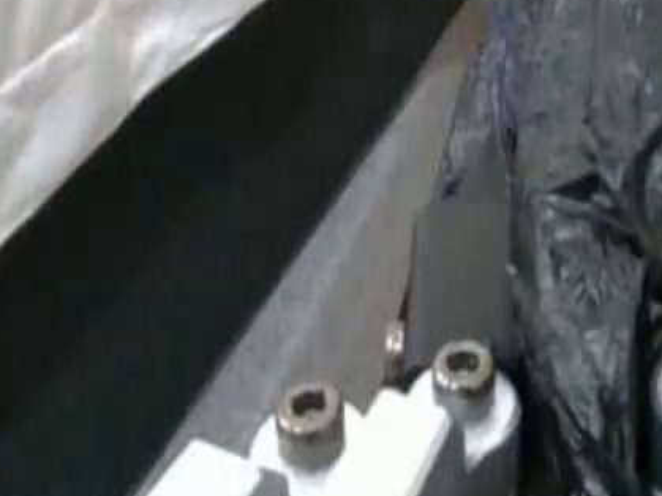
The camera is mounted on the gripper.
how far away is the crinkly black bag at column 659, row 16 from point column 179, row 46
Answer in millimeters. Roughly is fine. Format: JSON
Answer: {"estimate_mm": 240}
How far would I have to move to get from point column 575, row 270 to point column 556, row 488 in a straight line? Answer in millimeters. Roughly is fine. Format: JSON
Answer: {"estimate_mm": 22}
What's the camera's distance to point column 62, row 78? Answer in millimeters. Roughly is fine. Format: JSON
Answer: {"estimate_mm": 278}
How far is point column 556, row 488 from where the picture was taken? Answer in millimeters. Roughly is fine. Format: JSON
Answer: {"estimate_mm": 99}
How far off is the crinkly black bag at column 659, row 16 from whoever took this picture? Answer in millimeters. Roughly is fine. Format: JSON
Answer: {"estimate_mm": 110}
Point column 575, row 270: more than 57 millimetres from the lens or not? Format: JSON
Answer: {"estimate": true}
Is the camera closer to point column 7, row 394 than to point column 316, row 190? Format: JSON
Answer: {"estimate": true}
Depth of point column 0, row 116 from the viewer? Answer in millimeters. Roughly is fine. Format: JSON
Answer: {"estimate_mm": 262}
